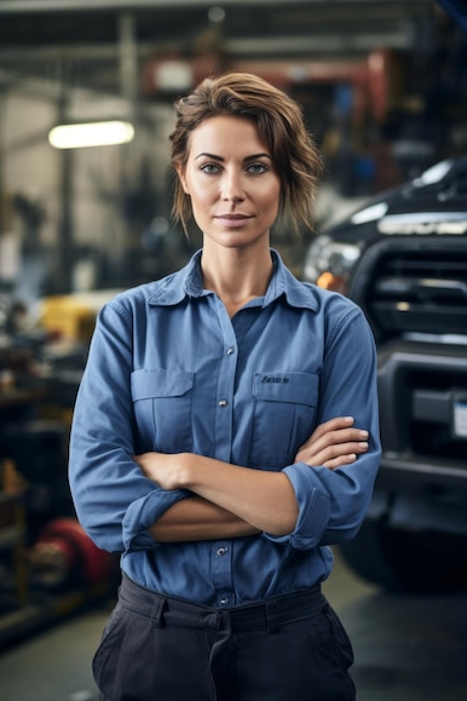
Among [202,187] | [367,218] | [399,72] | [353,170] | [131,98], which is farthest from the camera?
[131,98]

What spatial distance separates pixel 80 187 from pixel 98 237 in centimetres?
69

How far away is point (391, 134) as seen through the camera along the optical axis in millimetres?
7299

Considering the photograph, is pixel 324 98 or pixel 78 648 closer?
pixel 78 648

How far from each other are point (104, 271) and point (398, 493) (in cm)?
906

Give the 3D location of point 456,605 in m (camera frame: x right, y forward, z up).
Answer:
(0.88, 4.15, -1.01)

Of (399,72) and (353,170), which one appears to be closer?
(399,72)

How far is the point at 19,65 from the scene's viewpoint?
40.1ft

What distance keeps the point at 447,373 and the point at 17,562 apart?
1.87 metres

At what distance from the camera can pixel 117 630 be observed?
5.09 ft

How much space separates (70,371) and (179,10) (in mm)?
7692

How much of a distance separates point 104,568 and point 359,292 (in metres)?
1.62

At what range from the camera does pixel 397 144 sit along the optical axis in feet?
22.5

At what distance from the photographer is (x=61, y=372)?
4.77 metres

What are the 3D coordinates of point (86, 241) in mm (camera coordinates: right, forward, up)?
(-1824, 13042, 1352)

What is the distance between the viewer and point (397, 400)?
329cm

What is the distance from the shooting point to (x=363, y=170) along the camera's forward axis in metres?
8.81

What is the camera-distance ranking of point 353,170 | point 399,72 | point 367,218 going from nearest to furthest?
point 367,218, point 399,72, point 353,170

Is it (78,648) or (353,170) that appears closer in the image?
(78,648)

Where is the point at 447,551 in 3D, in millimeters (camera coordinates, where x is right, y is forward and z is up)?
(891, 4382, -838)

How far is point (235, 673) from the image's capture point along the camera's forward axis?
1.48m

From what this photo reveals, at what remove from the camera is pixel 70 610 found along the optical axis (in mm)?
4234

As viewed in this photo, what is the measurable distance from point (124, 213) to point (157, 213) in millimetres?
417
